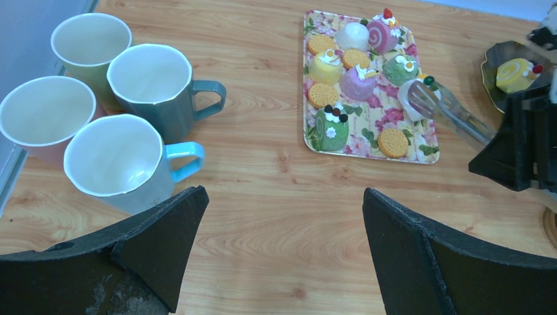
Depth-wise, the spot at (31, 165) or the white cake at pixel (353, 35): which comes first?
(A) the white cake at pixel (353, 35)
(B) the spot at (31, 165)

B

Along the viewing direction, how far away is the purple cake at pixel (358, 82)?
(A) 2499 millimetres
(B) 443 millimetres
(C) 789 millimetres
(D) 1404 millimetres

B

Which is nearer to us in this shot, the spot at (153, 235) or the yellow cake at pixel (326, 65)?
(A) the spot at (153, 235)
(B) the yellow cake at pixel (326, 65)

A

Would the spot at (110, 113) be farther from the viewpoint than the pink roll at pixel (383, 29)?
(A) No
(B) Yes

A

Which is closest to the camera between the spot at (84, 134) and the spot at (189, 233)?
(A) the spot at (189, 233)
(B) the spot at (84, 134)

A

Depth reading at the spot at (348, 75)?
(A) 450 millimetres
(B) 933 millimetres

A

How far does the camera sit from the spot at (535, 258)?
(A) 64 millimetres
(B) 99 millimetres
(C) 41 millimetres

A

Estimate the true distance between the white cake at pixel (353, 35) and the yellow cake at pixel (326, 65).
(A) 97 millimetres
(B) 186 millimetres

A

